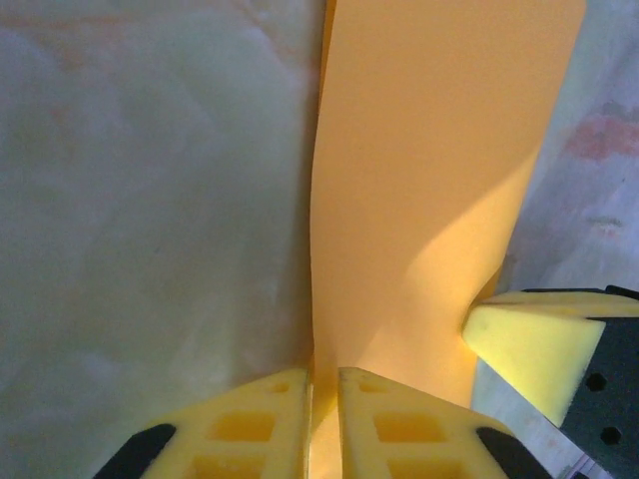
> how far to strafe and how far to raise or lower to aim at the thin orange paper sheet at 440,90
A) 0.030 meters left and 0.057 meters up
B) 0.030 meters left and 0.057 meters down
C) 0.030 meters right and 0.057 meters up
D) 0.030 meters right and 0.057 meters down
C)
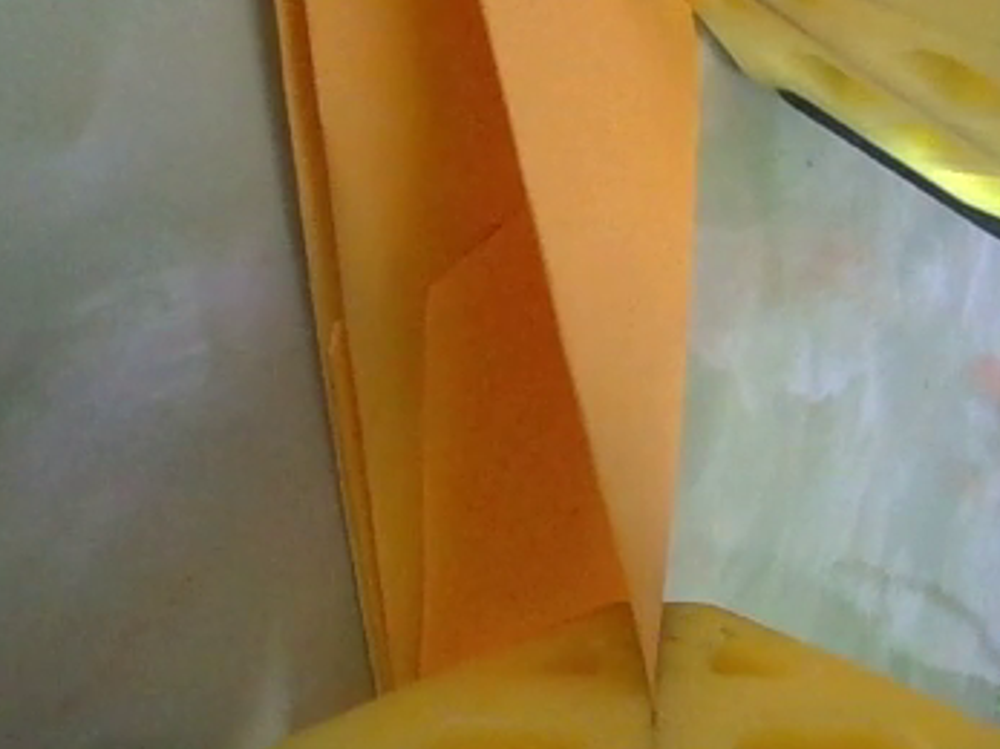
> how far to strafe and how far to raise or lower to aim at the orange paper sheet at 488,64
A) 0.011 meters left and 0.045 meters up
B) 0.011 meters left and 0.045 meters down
A)
